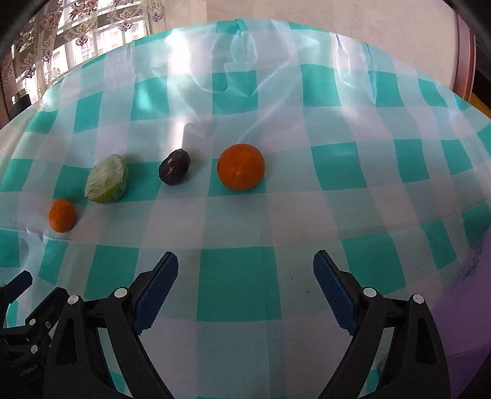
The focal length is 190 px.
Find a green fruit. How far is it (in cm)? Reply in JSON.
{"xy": [106, 180], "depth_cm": 16.0}
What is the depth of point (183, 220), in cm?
16.2
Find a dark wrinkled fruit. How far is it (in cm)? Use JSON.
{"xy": [174, 166], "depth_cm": 17.4}
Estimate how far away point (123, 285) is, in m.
0.119
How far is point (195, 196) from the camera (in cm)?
18.0
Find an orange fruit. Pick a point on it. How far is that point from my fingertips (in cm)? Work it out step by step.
Where the fingertips would meet: at (248, 255), depth ≈ 12.9 cm
Orange fruit: at (241, 164), depth ≈ 16.0 cm
Forward = object depth - fingertip depth = 16.0 - 12.9 = 3.1 cm
Right of the fingertips ≈ -0.6 cm
Down from the fingertips ≈ -7.0 cm
Distance = √(forward² + right² + down²) = √(3.1² + (-0.6)² + (-7.0)²) = 7.7 cm
